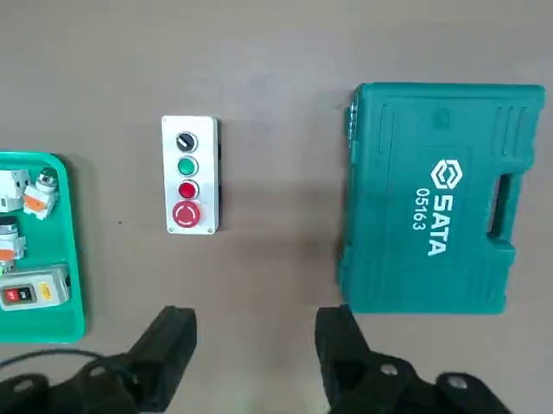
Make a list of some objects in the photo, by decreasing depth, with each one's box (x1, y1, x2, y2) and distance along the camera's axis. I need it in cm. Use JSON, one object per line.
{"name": "green plastic tray", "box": [0, 152, 86, 343], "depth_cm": 56.5}
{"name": "teal plastic tool case", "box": [338, 83, 544, 313], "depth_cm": 46.3}
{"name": "white limit switch", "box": [162, 116, 219, 235], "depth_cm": 45.0}

